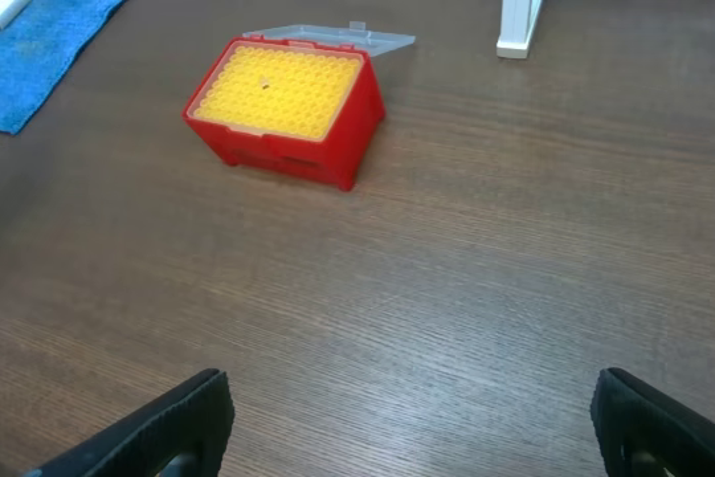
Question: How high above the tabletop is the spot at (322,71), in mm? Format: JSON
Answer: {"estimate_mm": 58}

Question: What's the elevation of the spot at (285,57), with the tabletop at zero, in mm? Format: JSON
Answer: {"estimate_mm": 58}

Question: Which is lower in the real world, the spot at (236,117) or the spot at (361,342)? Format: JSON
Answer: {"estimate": "spot at (361,342)"}

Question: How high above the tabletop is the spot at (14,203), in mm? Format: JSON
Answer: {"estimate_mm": 0}

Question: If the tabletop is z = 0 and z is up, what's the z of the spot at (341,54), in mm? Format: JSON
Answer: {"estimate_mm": 59}

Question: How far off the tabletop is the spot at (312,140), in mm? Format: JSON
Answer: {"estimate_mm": 58}

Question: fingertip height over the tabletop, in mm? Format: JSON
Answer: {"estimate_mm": 170}

